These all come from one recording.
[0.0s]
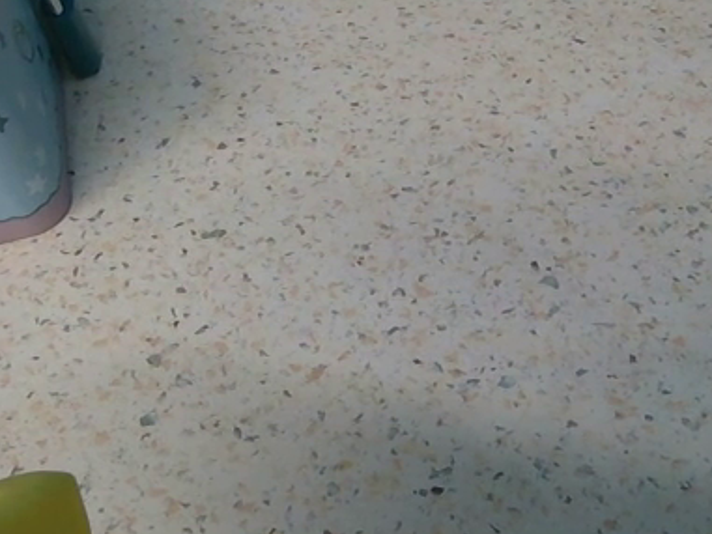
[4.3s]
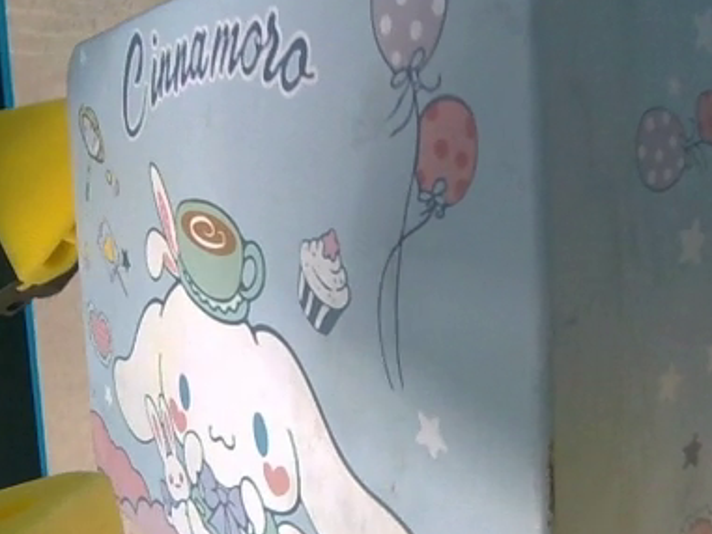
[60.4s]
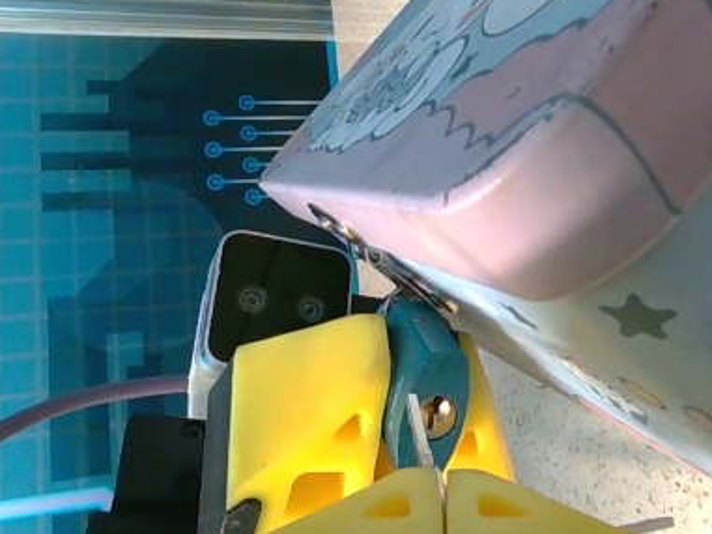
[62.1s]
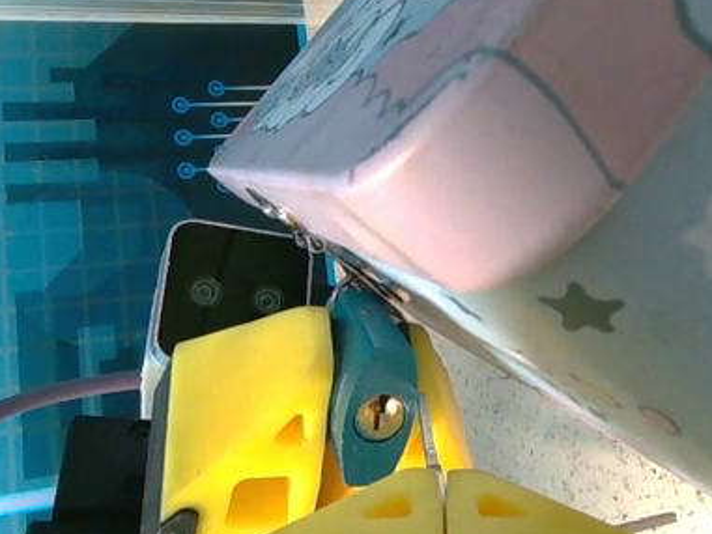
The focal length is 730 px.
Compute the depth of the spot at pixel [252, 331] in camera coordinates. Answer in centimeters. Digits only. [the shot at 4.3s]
13.1
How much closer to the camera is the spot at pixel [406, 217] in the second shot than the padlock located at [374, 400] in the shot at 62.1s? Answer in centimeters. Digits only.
2.4
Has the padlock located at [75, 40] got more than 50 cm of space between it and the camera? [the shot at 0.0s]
no
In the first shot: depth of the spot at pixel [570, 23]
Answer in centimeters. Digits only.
28.1
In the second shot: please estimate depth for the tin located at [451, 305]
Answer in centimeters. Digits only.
8.9
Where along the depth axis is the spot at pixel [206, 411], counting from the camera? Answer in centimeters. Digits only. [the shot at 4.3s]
15.1
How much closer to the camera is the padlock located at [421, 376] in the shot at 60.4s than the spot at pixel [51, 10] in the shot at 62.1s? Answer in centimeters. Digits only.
65.7
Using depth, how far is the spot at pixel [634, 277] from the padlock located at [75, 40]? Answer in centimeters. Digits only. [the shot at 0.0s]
20.9
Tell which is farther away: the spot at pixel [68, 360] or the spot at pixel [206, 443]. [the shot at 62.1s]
spot at pixel [68, 360]
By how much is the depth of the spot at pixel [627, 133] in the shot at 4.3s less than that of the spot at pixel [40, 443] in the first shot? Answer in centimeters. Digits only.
10.5
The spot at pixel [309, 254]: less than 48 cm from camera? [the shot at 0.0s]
yes
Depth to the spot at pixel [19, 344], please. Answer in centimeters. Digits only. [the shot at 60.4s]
74.0
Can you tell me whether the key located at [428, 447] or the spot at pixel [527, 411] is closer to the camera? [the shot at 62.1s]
key located at [428, 447]
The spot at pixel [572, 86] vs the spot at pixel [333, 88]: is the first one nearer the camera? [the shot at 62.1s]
yes
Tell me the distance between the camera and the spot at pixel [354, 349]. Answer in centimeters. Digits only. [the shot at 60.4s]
13.4
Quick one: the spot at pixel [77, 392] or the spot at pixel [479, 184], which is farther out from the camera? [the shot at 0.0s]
spot at pixel [479, 184]
